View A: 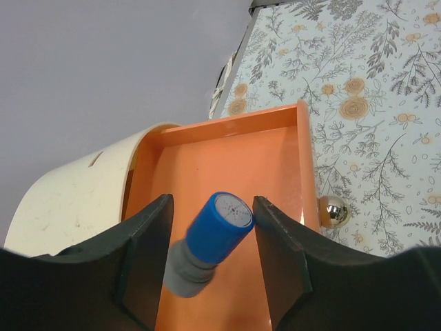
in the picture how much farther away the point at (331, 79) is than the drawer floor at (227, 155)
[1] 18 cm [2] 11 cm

1

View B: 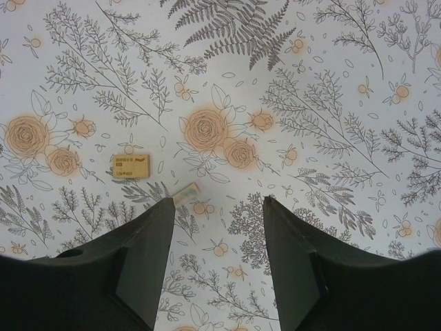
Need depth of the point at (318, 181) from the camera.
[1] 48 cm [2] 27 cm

2

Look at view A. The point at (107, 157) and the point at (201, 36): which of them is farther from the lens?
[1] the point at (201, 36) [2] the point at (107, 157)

1

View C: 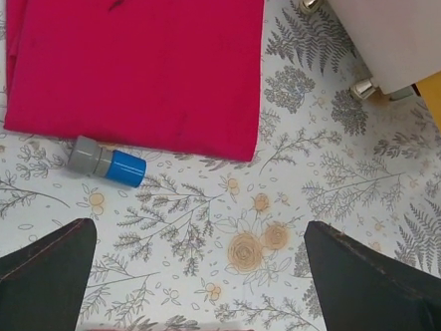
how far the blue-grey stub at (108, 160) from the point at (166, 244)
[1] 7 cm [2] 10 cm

2

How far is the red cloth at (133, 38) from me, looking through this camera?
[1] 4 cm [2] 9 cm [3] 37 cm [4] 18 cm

3

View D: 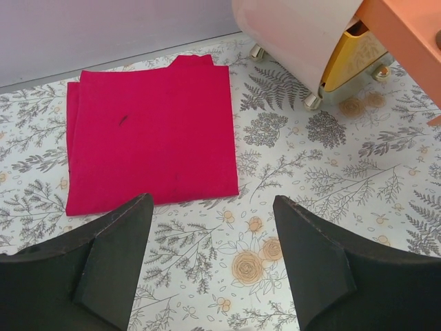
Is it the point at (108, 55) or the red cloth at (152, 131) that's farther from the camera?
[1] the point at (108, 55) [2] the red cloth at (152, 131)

1

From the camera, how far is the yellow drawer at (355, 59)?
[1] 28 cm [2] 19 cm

1

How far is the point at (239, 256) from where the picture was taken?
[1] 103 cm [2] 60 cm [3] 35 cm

3

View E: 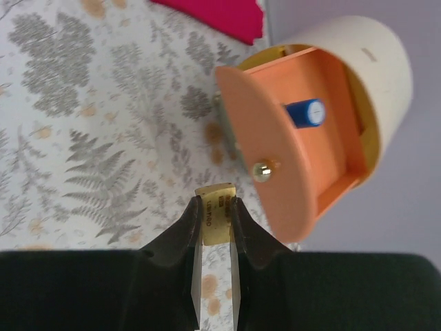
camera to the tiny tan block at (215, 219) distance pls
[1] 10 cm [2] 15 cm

2

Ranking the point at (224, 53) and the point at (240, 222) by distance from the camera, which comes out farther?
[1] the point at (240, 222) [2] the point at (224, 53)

2

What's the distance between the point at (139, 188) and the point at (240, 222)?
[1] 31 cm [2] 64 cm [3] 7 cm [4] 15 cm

1

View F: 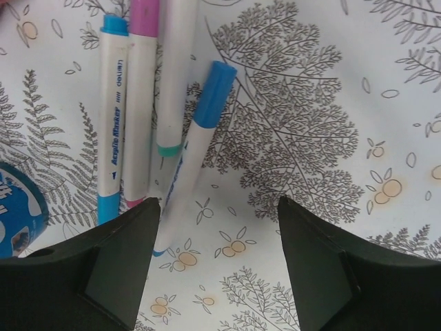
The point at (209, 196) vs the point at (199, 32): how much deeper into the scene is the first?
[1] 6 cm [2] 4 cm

2

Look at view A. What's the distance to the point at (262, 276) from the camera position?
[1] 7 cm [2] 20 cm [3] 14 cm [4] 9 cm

2

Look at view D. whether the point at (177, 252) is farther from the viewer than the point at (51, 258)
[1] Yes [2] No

1

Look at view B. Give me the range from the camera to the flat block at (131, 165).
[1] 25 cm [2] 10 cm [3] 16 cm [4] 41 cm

1

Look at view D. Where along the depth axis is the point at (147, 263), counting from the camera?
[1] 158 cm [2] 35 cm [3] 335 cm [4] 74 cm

2

